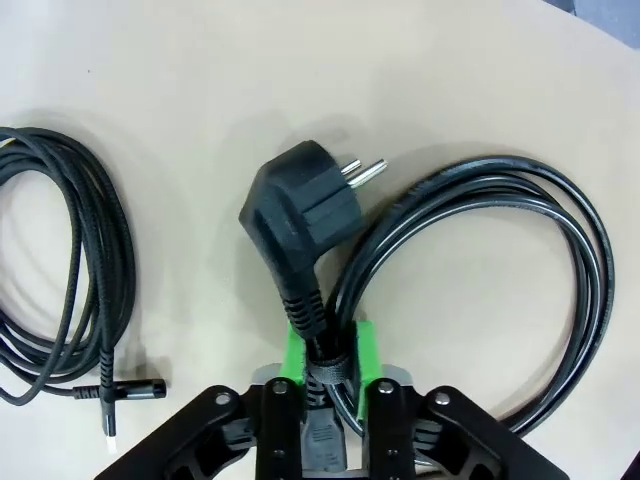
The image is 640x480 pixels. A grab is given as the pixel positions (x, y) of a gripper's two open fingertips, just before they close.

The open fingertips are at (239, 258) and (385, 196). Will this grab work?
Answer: Yes

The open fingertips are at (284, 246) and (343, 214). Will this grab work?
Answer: No

